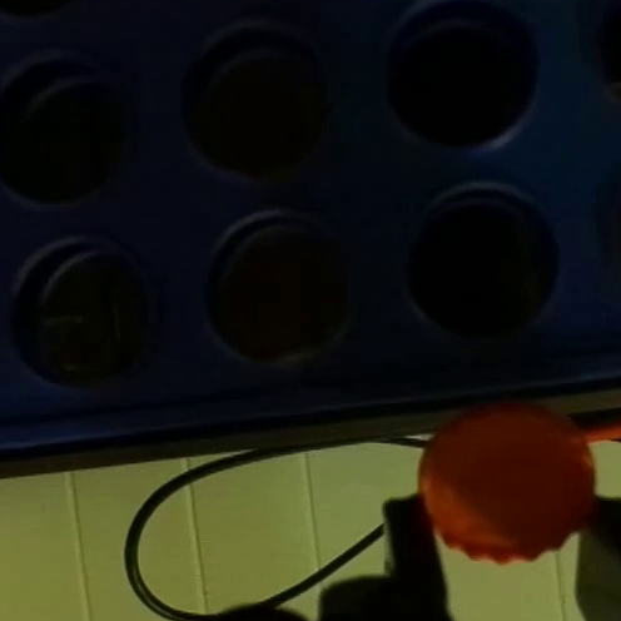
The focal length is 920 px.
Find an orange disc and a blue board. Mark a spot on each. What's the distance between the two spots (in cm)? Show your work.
Orange disc: pixel (505, 468), depth ≈ 15.9 cm
Blue board: pixel (148, 209), depth ≈ 15.7 cm
Gap across the image ≈ 7.6 cm
Depth gap = 15.9 − 15.7 = 0.2 cm
Straight-line distance = √(gap across the image² + depth gap²) = √(7.6² + 0.2²) = 7.6 cm
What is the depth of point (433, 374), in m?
0.15
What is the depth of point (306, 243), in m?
0.16
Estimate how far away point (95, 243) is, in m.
0.16
